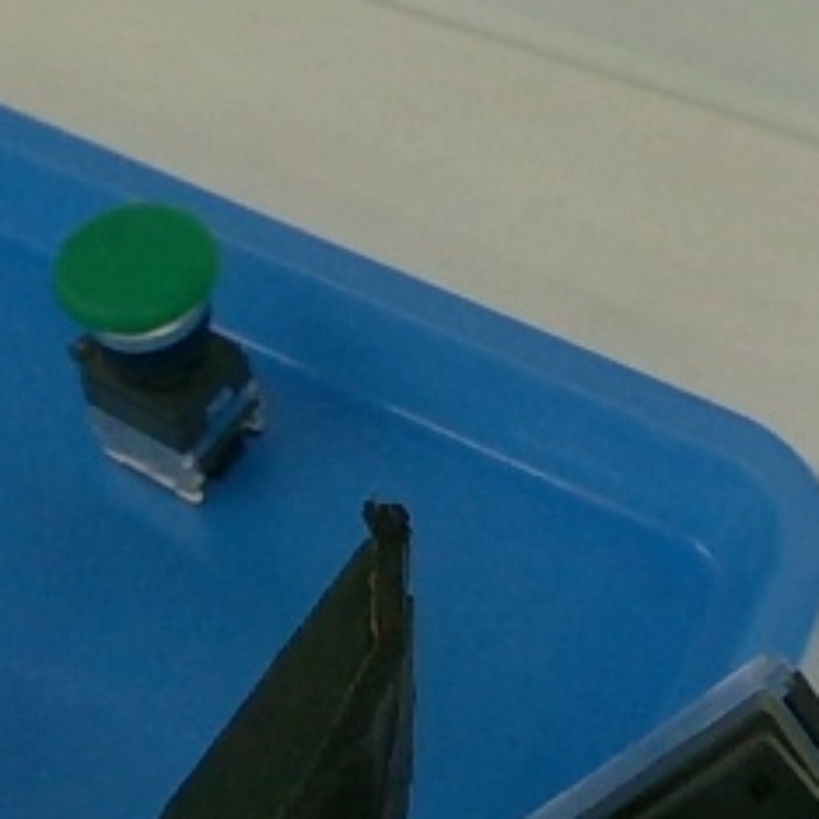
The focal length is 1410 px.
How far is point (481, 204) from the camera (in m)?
0.44
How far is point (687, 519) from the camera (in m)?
0.35
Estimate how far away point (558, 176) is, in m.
0.45
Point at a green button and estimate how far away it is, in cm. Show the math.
Pixel: (134, 271)
Edges: (65, 306), (209, 234)
Span in the image = √((209 − 65)² + (306 − 234)²) = 161 px
Physical span ≈ 3.5 cm
Depth = focal length × physical span ÷ span in the image = 1410 × 3.5 ÷ 161 = 30.7 cm
